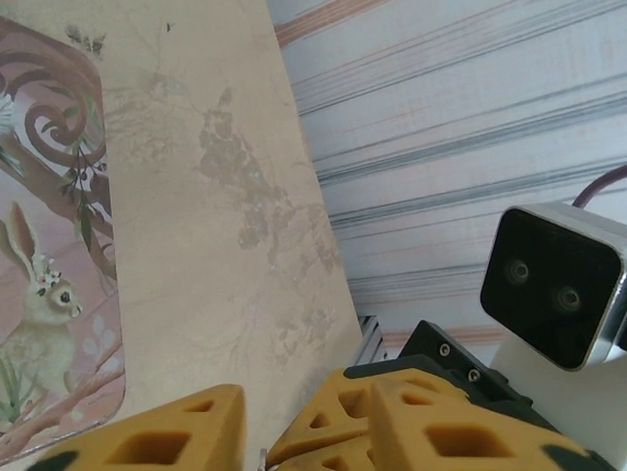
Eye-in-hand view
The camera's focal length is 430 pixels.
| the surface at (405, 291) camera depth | 0.706 metres |
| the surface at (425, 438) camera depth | 0.067 metres |
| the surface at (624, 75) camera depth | 0.511 metres |
